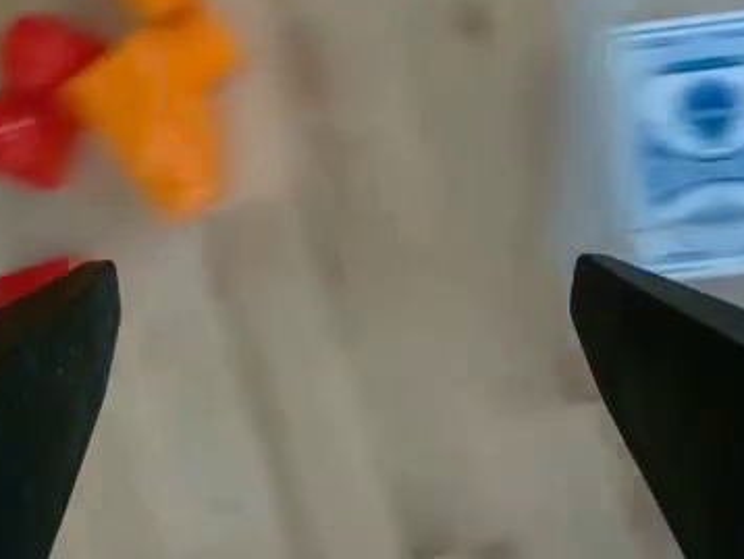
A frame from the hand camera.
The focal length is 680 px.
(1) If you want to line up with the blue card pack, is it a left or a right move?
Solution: Right
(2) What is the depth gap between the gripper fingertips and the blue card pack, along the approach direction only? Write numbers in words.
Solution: Twelve centimetres
